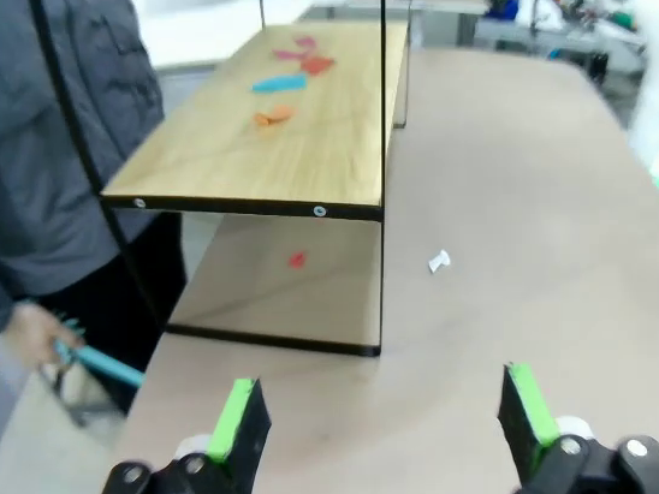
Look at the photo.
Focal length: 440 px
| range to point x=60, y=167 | 42.4cm |
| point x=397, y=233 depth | 47.2cm |
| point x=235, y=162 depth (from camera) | 29.6cm |
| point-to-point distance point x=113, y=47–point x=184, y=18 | 116.7cm |
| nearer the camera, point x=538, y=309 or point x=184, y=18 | Point x=538, y=309 |
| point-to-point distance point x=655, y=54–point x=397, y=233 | 68.7cm |
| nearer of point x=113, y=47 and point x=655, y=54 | Point x=113, y=47 |
